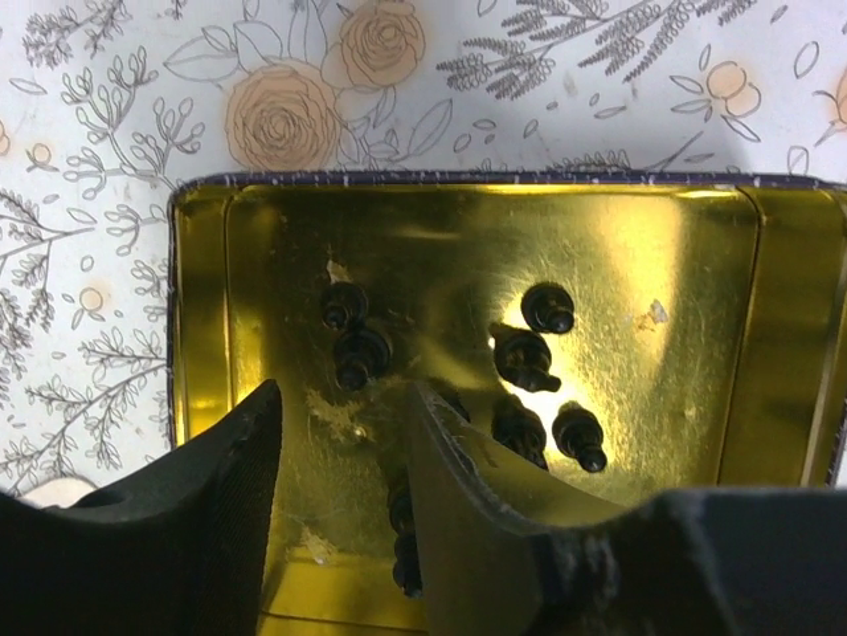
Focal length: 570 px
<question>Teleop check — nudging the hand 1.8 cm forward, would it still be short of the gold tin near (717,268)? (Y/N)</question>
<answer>Y</answer>
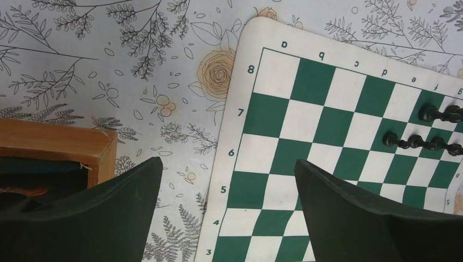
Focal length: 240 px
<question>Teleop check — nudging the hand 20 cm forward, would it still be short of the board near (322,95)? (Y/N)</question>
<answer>N</answer>
